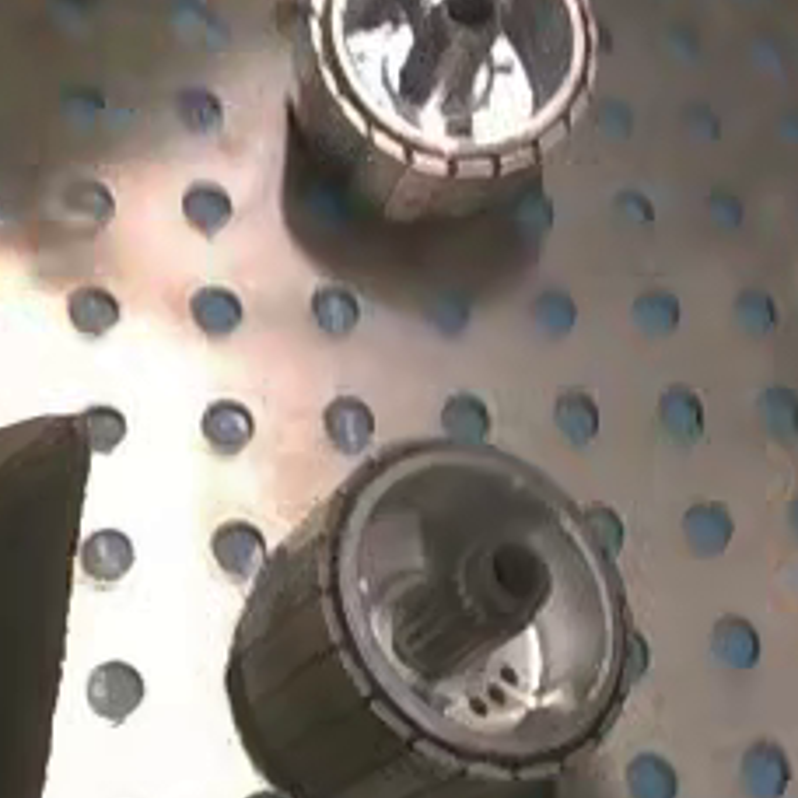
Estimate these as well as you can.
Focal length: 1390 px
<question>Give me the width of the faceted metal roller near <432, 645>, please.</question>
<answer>4.3 cm</answer>
